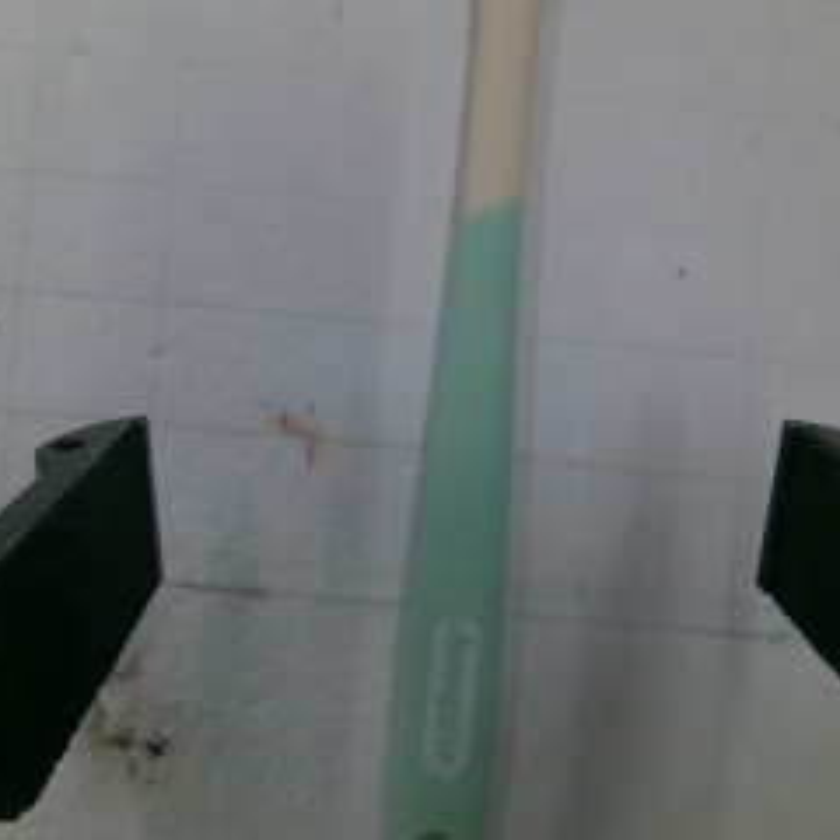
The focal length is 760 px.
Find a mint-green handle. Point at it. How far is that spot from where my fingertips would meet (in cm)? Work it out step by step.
Where the fingertips would meet: at (450, 469), depth: about 11.4 cm
Mint-green handle: at (449, 656), depth: about 12.2 cm
Forward = object depth - fingertip depth = 12.2 - 11.4 = 0.8 cm
Right of the fingertips: about 0.1 cm
Down from the fingertips: about 3.1 cm
Distance = sqrt(forward^2 + right^2 + down^2) = sqrt(0.8^2 + 0.1^2 + 3.1^2) = 3.2 cm
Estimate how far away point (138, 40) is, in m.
0.123
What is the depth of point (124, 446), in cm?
9.1
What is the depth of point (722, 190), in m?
0.122
